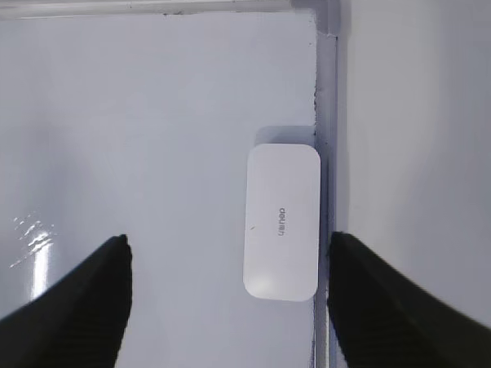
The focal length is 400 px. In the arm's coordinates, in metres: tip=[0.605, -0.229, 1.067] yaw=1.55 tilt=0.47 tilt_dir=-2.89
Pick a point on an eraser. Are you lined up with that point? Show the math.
Eraser: at (283, 223)
Going straight down, the gripper lands at: (257, 211)
Offset right in the picture ≈ 0.021 m
Offset up in the picture ≈ -0.010 m
Picture right, in the arm's axes = (cos(yaw), sin(yaw)) = (cos(1.55), sin(1.55)) = (0.021, 1.000)
Picture up, in the arm's axes = (-sin(yaw), cos(yaw)) = (-1.000, 0.021)
Move = offset right × picture right + offset up × picture up = 0.021 × (0.021, 1.000) + (-0.010) × (-1.000, 0.021) = (0.010, 0.021) m
Target = tip + move = (0.605, -0.229) + (0.010, 0.021) = (0.615, -0.208) m
Length of the move = √(0.010² + 0.021²) = 0.023 m
Lined up (within 0.02 m)? 0.023 ≥ 0.02, so no
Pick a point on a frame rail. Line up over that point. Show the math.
Frame rail: at (325, 117)
Going straight down, the gripper lands at: (257, 211)
Offset right in the picture ≈ 0.060 m
Offset up in the picture ≈ 0.081 m
Picture right, in the arm's axes = (cos(yaw), sin(yaw)) = (cos(1.55), sin(1.55)) = (0.021, 1.000)
Picture up, in the arm's axes = (-sin(yaw), cos(yaw)) = (-1.000, 0.021)
Move = offset right × picture right + offset up × picture up = 0.060 × (0.021, 1.000) + 0.081 × (-1.000, 0.021) = (-0.080, 0.062) m
Target = tip + move = (0.605, -0.229) + (-0.080, 0.062) = (0.525, -0.167) m
Length of the move = √((-0.080)² + 0.062²) = 0.101 m
Lined up to begin with (within 0.02 m)? 0.101 ≥ 0.02, so no
